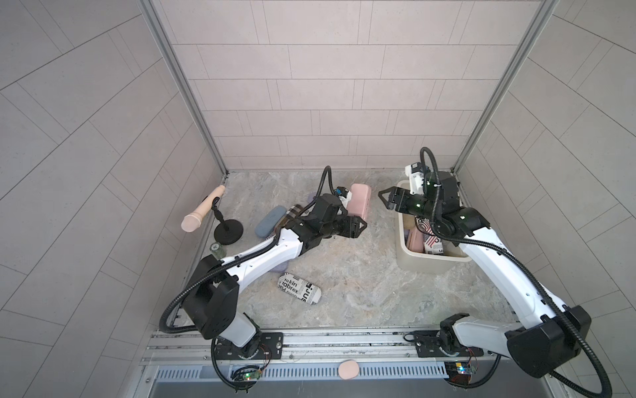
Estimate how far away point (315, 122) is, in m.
1.06
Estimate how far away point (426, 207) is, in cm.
62.1
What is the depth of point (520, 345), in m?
0.43
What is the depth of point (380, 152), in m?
1.19
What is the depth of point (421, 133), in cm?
110.3
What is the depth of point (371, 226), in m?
1.02
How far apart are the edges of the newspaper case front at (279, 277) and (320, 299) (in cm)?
16.1
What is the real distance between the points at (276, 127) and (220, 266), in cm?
75.2
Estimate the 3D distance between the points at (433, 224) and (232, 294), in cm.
43.7
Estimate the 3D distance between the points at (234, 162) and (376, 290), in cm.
89.0
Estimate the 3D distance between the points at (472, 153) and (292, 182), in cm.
86.2
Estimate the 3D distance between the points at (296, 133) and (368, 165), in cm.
40.3
